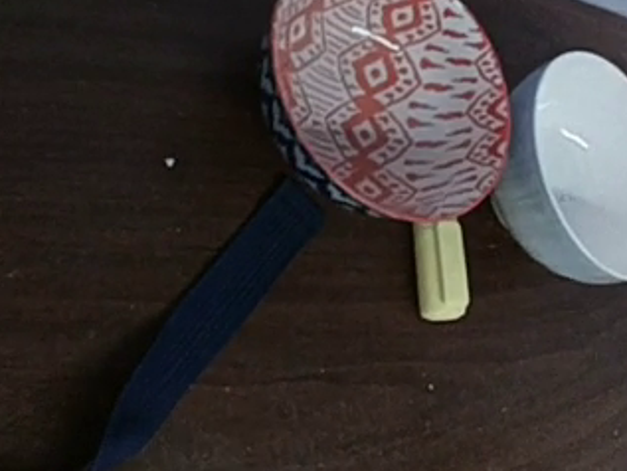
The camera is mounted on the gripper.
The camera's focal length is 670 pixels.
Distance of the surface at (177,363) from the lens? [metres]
About 0.243 m from the camera.
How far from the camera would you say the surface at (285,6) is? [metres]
The camera is 0.236 m from the surface at (285,6).
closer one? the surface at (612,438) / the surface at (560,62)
The surface at (560,62) is closest.
